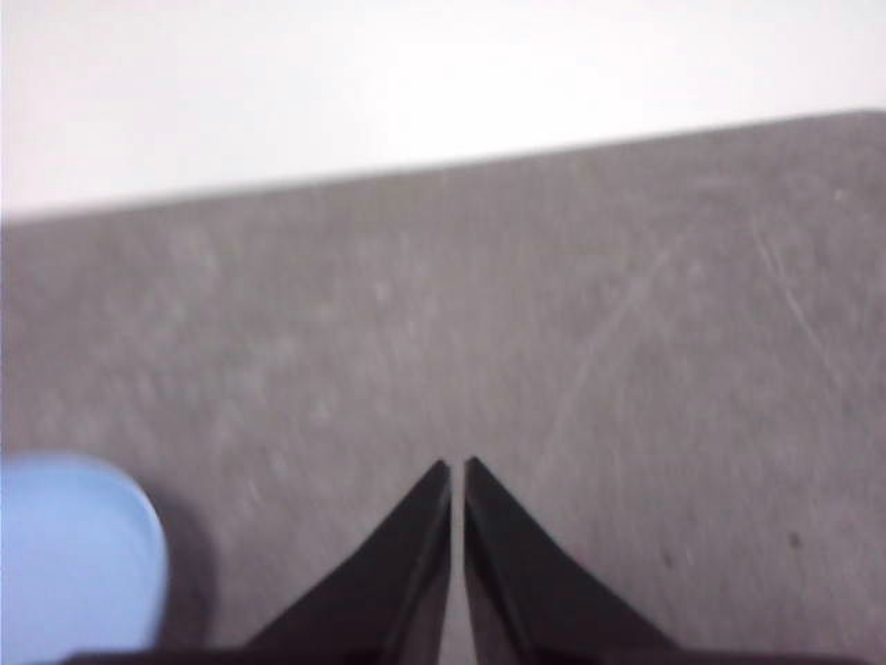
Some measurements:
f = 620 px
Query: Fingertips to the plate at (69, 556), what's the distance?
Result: About 25.0 centimeters.
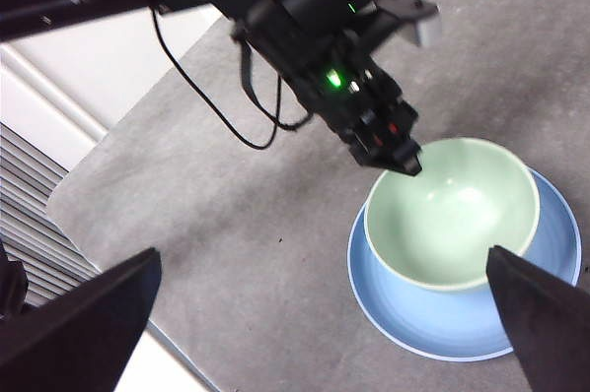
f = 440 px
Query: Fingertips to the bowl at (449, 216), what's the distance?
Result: About 30.0 centimeters.
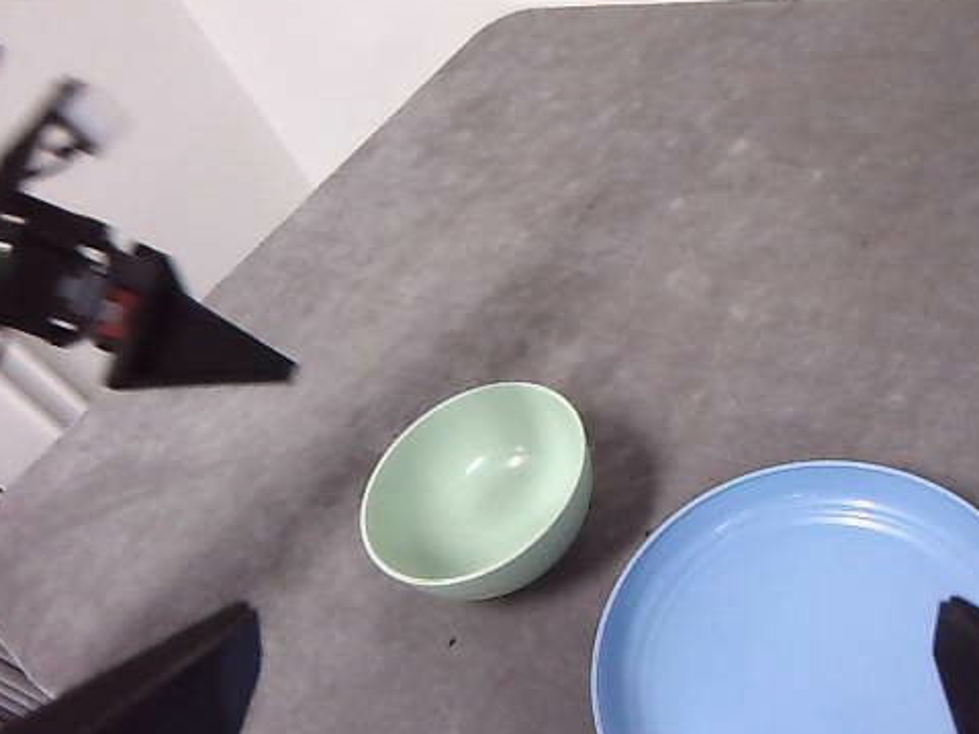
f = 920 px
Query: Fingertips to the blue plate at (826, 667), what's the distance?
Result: About 32.1 centimeters.
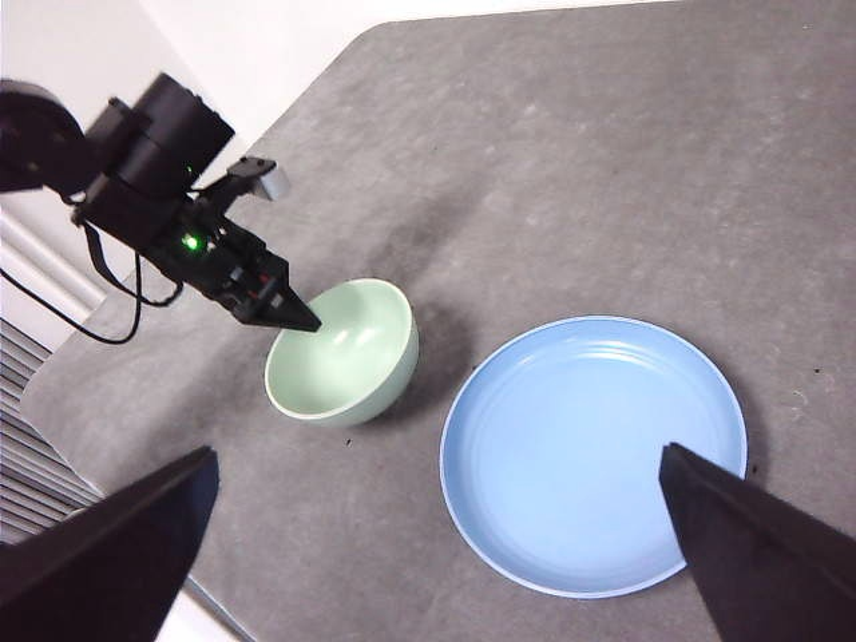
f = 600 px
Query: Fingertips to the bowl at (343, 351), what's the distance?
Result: About 42.0 centimeters.
